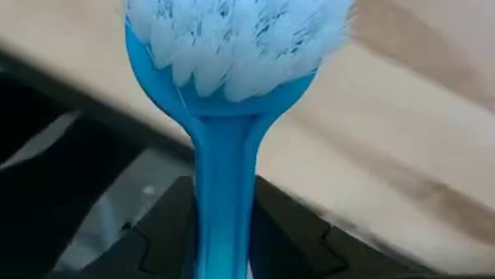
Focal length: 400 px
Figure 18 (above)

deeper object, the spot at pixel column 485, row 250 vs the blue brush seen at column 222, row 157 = the spot at pixel column 485, row 250
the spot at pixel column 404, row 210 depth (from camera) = 24.1 centimeters
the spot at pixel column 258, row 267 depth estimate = 9.4 centimeters
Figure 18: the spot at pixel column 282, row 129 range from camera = 22.6 centimeters
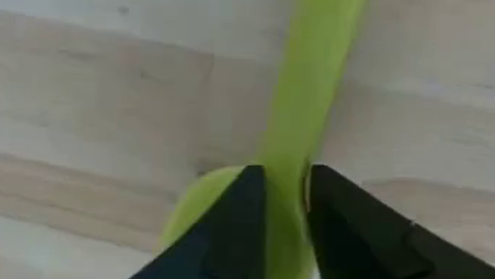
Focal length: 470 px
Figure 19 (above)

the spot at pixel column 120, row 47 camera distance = 11.2 centimeters
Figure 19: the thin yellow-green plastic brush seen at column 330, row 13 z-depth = 9.4 centimeters
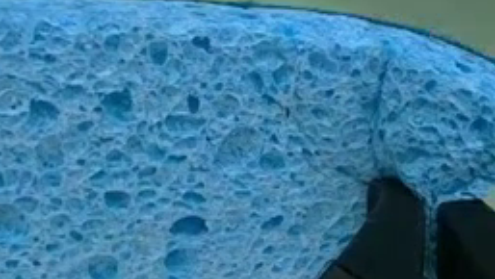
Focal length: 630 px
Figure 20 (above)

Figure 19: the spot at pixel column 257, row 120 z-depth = 11.6 centimeters
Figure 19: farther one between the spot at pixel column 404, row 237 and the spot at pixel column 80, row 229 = the spot at pixel column 80, row 229
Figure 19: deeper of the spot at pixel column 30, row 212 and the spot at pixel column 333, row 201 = the spot at pixel column 30, row 212
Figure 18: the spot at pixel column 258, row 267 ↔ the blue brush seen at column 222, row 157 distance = 2.8 centimeters
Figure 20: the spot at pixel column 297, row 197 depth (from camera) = 12.0 centimeters
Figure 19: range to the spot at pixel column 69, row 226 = 14.7 centimeters
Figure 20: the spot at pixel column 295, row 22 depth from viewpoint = 11.1 centimeters
